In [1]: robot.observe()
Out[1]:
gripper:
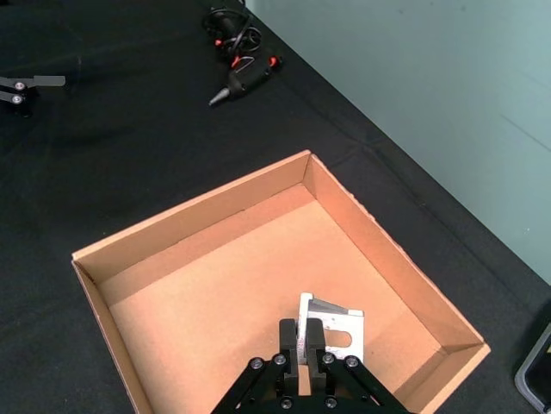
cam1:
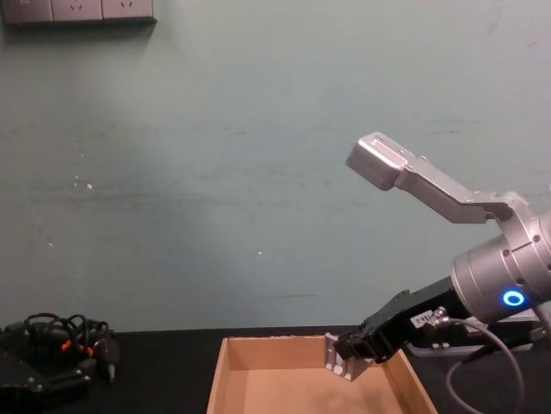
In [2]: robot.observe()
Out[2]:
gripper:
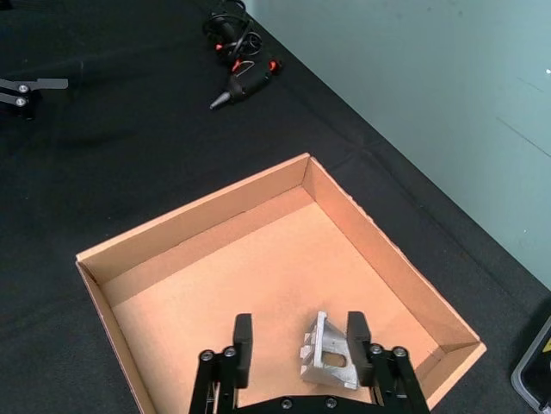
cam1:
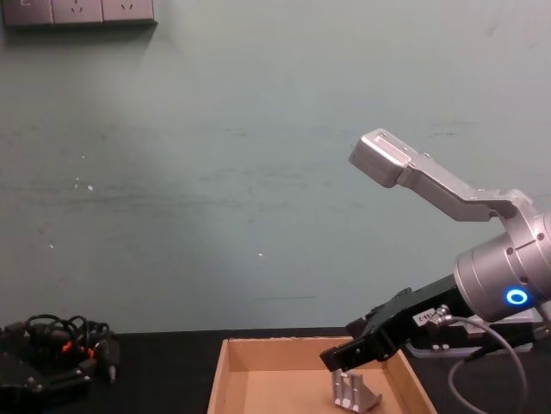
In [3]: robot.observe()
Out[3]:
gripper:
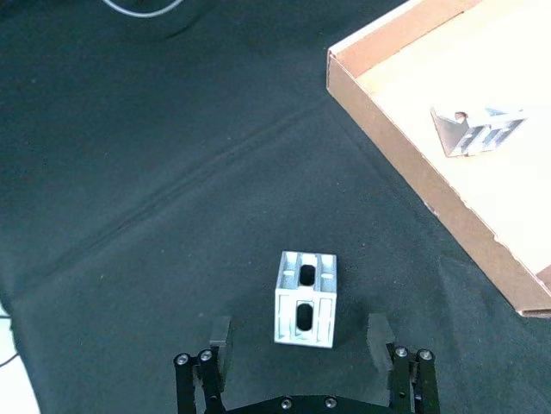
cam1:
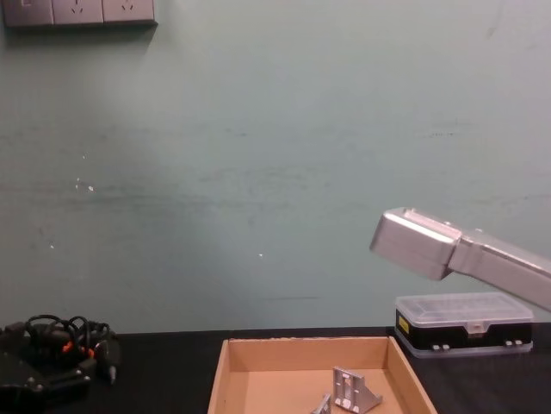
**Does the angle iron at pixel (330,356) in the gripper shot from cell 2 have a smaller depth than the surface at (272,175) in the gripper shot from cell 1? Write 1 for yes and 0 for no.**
1

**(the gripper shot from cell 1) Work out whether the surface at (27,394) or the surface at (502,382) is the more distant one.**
The surface at (502,382).

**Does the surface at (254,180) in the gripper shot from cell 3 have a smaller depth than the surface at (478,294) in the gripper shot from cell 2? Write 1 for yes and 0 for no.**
1

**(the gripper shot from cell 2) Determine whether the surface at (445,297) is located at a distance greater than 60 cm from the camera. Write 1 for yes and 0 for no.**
0

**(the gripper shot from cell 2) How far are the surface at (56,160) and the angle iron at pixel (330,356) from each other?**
29.3 cm.

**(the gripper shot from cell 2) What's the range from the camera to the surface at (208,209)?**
27.2 cm.

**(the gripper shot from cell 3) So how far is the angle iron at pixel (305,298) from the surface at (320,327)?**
2.3 cm.

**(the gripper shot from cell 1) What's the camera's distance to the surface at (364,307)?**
26.8 cm.

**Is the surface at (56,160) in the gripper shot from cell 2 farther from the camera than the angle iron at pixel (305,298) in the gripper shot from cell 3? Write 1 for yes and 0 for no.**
1

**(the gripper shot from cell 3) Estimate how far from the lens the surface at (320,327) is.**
19.5 cm.

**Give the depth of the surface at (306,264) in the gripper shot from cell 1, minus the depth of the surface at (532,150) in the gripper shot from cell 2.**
-23.7 cm.

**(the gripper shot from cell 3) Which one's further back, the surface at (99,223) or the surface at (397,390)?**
The surface at (99,223).

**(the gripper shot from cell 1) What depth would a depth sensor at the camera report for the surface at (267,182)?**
29.4 cm.

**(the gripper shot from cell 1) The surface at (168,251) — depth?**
27.0 cm.

